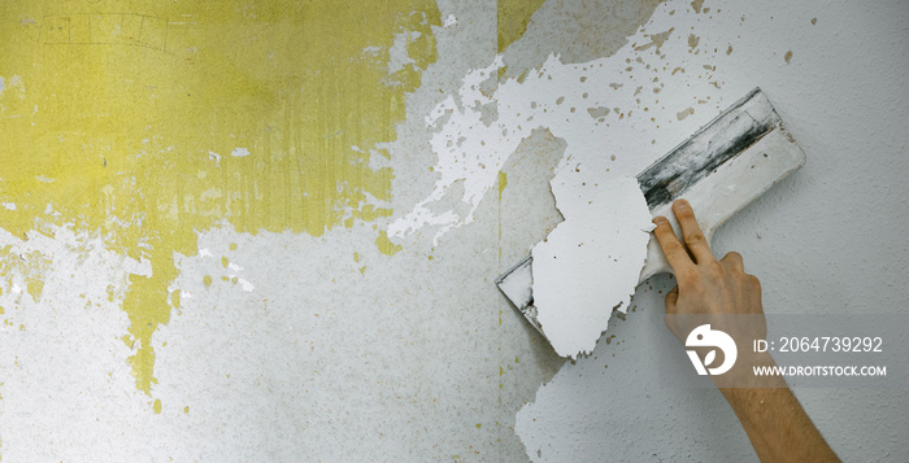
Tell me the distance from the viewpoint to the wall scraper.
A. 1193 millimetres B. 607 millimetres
B
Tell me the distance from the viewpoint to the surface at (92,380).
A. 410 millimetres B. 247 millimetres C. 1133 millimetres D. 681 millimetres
D
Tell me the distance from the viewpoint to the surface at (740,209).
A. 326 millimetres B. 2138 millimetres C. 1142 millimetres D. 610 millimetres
D
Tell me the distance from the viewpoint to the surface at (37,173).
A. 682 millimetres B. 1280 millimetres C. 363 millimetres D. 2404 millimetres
A
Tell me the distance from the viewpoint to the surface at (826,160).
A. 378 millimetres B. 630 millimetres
B
